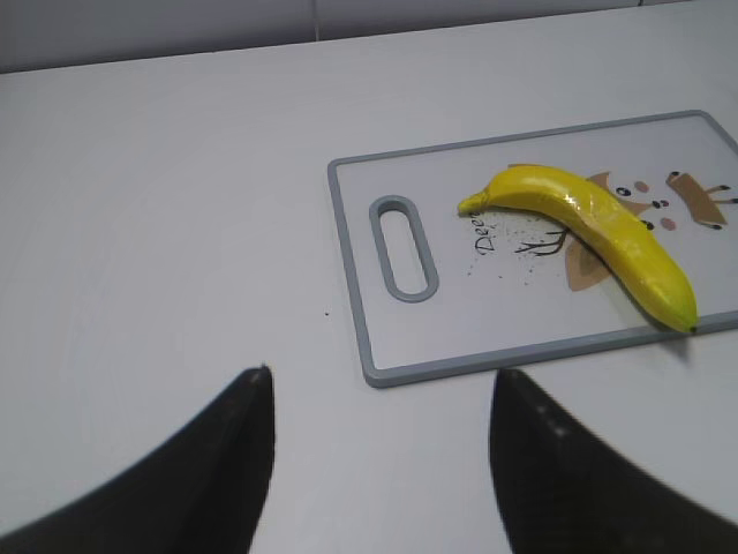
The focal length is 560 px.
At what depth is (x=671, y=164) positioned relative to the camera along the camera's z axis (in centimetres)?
49.8

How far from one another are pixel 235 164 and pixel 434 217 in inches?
7.77

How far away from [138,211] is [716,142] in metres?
0.517

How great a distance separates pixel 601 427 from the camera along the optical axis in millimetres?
353

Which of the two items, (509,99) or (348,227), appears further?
(509,99)

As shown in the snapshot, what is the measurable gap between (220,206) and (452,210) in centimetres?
20.1

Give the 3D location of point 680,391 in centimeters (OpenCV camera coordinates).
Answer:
(19.8, 8.4, 36.6)

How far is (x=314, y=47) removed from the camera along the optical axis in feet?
2.164

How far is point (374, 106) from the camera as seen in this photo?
580mm

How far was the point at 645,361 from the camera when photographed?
1.248ft

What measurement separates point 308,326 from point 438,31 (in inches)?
16.80

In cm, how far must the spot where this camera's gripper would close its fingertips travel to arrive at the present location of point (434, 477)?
24.1

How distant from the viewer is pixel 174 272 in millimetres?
449

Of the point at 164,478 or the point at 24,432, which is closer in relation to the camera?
the point at 164,478

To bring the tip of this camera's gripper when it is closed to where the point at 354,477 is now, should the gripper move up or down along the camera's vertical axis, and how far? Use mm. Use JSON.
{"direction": "down", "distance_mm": 97}

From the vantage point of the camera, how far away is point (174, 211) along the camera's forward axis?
0.494m

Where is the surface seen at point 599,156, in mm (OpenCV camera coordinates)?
(203, -93, 509)

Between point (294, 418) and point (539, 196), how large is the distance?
24.9 centimetres

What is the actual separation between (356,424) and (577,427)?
0.929ft

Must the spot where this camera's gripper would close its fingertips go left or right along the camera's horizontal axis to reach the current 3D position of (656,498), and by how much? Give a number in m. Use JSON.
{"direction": "right", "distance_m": 0.034}

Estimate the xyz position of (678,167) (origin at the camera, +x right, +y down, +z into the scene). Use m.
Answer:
(0.266, -0.080, 0.495)

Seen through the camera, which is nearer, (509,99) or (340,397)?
(340,397)

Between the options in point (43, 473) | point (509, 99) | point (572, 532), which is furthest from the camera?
point (509, 99)

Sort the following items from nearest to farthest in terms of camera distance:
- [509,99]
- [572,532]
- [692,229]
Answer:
[572,532]
[692,229]
[509,99]

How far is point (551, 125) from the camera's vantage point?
54.6cm

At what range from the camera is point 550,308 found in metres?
0.405

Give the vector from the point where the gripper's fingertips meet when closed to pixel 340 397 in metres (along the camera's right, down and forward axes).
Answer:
(-0.023, 0.058, 0.253)
